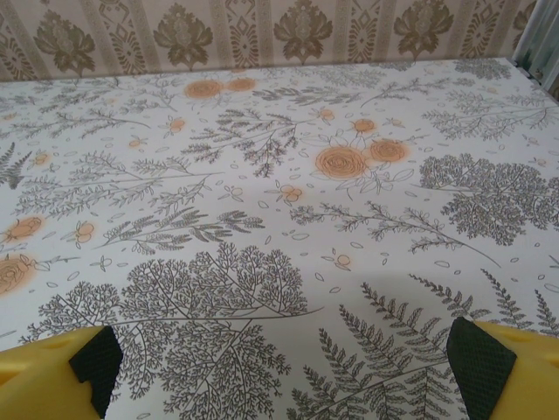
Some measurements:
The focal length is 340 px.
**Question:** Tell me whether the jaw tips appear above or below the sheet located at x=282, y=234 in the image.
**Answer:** below

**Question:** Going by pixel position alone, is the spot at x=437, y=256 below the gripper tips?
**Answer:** no

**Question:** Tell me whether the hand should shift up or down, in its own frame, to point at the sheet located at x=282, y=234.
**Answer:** down

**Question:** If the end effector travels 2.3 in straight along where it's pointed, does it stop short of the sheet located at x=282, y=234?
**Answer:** yes

